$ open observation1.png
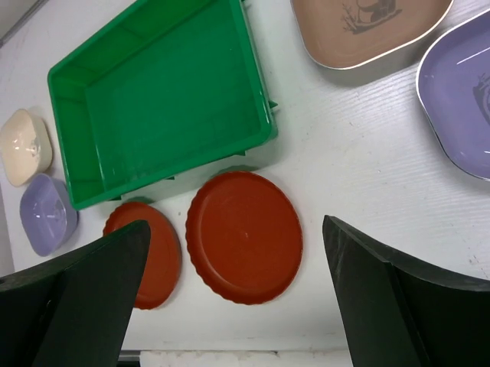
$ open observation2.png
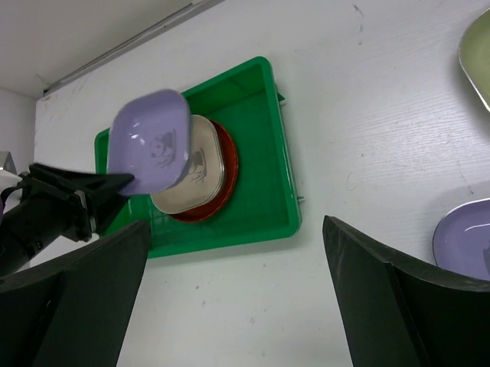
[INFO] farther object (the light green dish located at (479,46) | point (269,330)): point (269,330)
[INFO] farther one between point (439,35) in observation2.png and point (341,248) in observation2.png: point (439,35) in observation2.png
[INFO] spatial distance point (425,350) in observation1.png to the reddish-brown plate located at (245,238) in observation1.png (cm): 34
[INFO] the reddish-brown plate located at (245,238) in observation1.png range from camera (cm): 40
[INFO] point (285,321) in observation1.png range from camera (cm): 38
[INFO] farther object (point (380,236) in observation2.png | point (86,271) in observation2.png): point (380,236) in observation2.png
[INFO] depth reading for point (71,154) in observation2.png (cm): 71
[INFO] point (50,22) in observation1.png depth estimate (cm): 60
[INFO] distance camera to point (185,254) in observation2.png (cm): 51
